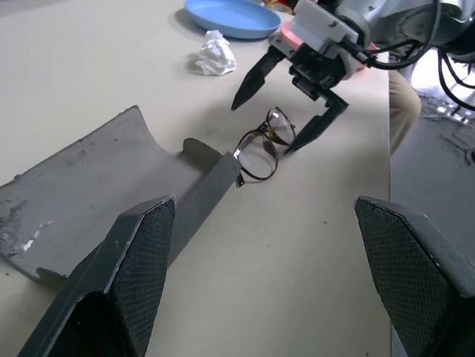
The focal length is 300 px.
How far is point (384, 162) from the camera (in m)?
0.338
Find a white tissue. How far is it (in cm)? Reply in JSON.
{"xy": [217, 61], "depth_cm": 41.1}
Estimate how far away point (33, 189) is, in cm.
21.1
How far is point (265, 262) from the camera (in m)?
0.216
